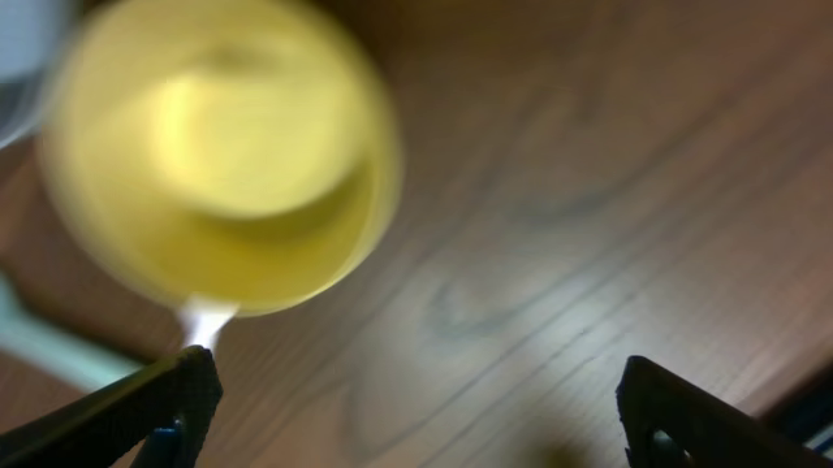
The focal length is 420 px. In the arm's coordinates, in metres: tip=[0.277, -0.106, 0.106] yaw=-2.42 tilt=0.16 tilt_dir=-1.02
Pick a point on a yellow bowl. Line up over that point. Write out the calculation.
Yellow bowl: at (221, 151)
Going straight down, the gripper lands at: (407, 237)
Gap right in the image ≈ -0.087 m
Gap up in the image ≈ 0.042 m
Image right, in the arm's axes = (cos(yaw), sin(yaw)) = (cos(-2.42), sin(-2.42)) = (-0.751, -0.661)
Image up, in the arm's axes = (-sin(yaw), cos(yaw)) = (0.661, -0.751)
Move = gap right · image right + gap up · image up = -0.087 · (-0.751, -0.661) + 0.042 · (0.661, -0.751) = (0.093, 0.026) m
New position = tip + move = (0.277, -0.106) + (0.093, 0.026) = (0.370, -0.080) m
Length of the move = √(0.093² + 0.026²) = 0.097 m
Lined up to begin with (within 0.02 m)? 0.097 ≥ 0.02, so no
